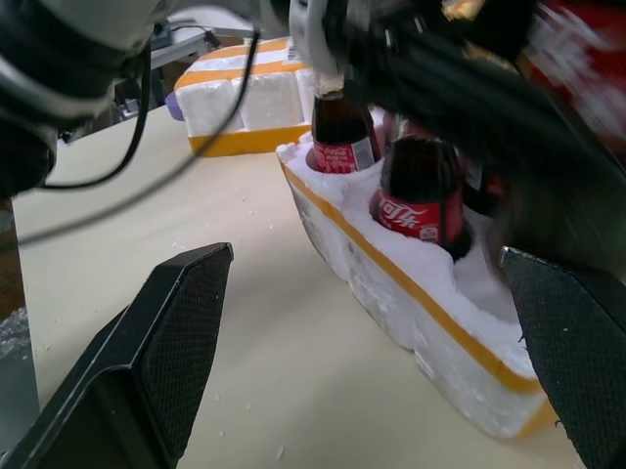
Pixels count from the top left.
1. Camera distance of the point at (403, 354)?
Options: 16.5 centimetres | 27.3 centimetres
27.3 centimetres
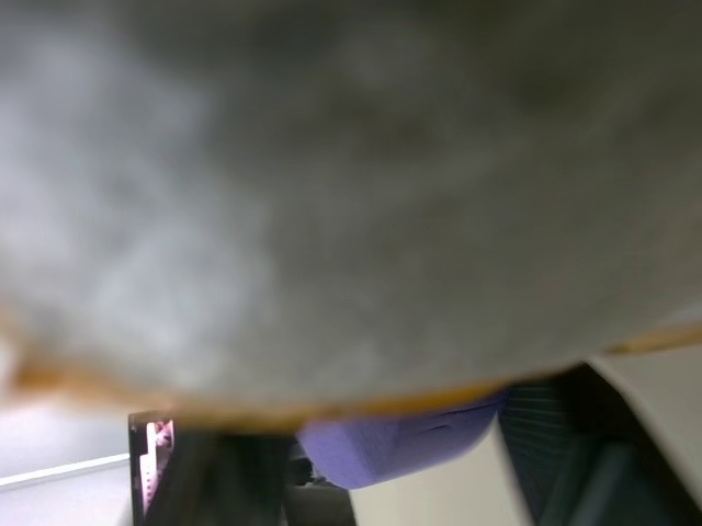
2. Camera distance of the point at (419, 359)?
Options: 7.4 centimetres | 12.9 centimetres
7.4 centimetres
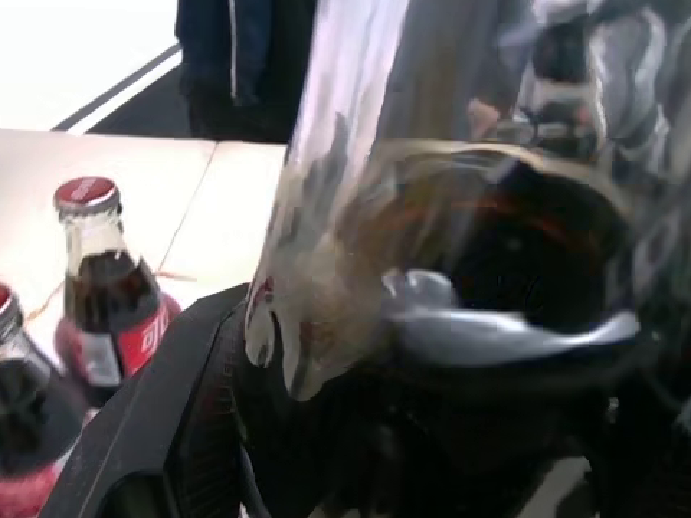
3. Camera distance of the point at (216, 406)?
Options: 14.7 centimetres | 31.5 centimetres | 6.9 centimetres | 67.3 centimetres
6.9 centimetres
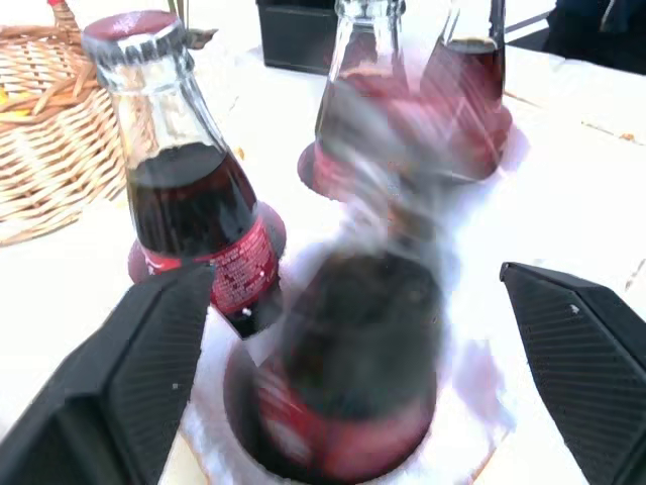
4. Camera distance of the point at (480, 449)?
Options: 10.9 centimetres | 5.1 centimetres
10.9 centimetres
